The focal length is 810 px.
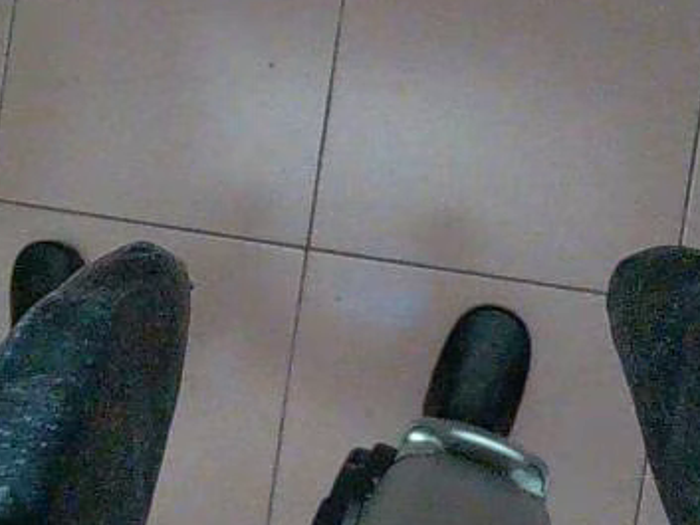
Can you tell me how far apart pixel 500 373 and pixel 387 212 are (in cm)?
15.9

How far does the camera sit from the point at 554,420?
64.7 centimetres

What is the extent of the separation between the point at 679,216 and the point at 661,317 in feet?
1.96

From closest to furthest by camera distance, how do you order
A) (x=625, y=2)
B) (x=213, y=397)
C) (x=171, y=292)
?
1. (x=171, y=292)
2. (x=625, y=2)
3. (x=213, y=397)

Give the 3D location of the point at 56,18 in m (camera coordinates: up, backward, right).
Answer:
(0.217, -0.696, -0.261)

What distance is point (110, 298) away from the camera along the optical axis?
0.256 ft

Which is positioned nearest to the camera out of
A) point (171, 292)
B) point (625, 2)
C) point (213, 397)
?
point (171, 292)

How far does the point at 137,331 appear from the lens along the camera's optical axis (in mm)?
79

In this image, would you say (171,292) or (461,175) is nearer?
(171,292)

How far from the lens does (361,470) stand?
321mm

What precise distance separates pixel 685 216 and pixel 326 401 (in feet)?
1.08

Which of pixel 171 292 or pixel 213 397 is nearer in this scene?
pixel 171 292

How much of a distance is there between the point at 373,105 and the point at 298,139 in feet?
0.23

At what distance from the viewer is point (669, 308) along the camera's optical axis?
8.6 centimetres

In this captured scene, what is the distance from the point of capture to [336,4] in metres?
0.66

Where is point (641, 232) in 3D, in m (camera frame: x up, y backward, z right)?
(0.024, -0.638, 0.231)

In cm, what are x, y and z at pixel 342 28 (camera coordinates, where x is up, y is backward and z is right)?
(19.8, -66.6, -0.7)

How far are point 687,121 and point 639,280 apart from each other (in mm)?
598

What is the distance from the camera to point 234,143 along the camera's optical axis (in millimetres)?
684

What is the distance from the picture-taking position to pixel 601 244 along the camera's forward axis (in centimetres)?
64.4

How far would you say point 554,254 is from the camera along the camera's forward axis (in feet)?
2.13

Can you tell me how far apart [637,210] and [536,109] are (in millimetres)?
114
